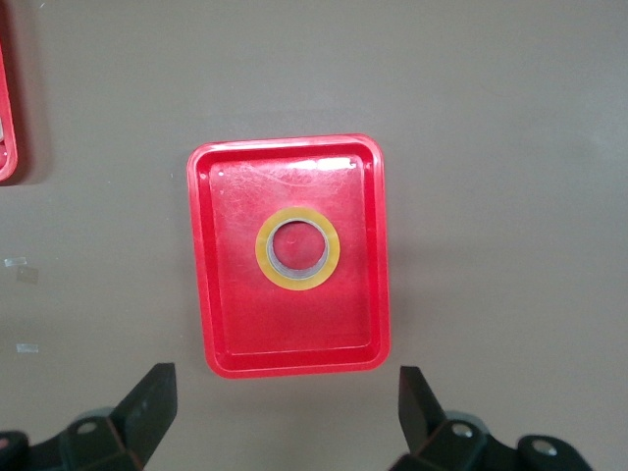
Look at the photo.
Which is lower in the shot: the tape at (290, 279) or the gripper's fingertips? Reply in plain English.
The gripper's fingertips are lower in the shot.
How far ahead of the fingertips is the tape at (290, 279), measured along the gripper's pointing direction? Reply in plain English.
344 mm from the fingertips.
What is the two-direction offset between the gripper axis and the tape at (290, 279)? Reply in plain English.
You'd move 20 mm left and 37 mm down.
